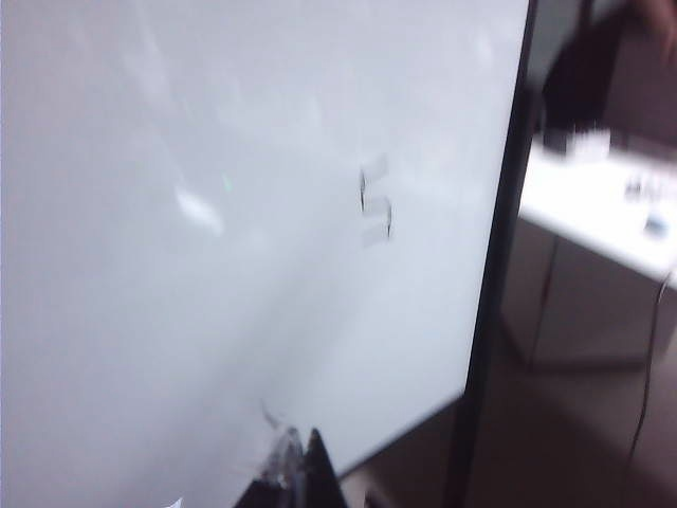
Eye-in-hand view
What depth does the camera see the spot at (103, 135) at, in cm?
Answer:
33.6 centimeters
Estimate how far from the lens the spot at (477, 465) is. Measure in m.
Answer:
1.486 meters
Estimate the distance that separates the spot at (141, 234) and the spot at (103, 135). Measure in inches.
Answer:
3.2 inches
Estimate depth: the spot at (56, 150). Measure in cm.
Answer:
32.2 centimeters
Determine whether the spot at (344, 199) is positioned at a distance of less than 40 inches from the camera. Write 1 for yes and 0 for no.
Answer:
1
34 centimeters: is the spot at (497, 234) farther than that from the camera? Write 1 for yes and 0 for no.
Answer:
1
